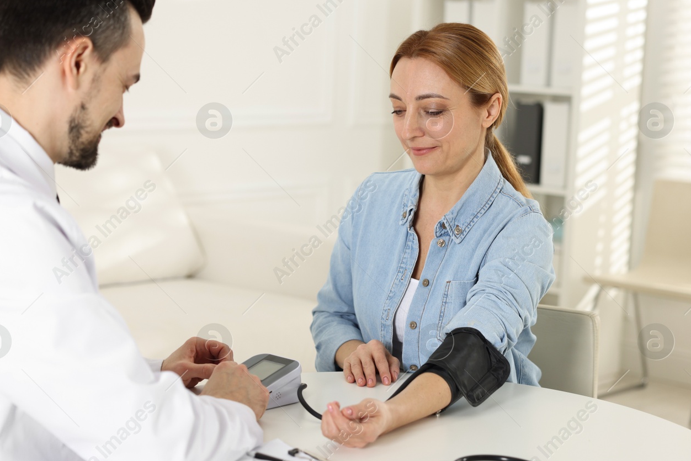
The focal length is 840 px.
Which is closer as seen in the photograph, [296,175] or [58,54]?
[58,54]

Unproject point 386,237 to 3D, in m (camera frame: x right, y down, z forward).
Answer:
(0.09, 0.02, 1.81)

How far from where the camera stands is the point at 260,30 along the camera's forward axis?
3870 mm

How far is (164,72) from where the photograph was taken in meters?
3.53

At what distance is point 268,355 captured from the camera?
1456 mm

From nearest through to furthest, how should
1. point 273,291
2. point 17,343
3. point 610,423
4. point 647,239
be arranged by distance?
1. point 17,343
2. point 610,423
3. point 273,291
4. point 647,239

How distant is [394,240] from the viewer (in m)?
1.80

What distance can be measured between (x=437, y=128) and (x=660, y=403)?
8.22ft

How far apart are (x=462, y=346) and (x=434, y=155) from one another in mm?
475

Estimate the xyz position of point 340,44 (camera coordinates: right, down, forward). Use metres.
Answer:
(-0.03, -0.94, 4.22)

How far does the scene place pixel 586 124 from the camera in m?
3.73

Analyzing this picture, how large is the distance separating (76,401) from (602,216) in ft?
10.8

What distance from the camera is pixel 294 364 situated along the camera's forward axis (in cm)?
140

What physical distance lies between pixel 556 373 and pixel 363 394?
21.6 inches

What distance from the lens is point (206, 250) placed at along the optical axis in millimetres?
3352

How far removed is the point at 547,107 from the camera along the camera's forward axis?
3.89 meters

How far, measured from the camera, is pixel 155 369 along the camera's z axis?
4.59ft

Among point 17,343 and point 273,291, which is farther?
point 273,291

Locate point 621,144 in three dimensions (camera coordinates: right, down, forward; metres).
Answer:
(1.29, -0.40, 3.94)

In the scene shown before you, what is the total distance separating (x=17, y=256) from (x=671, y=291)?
3.01 m

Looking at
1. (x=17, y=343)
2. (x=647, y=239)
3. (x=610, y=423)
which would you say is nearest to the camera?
(x=17, y=343)

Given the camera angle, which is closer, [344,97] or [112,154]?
[112,154]

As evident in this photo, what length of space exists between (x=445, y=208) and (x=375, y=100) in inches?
109
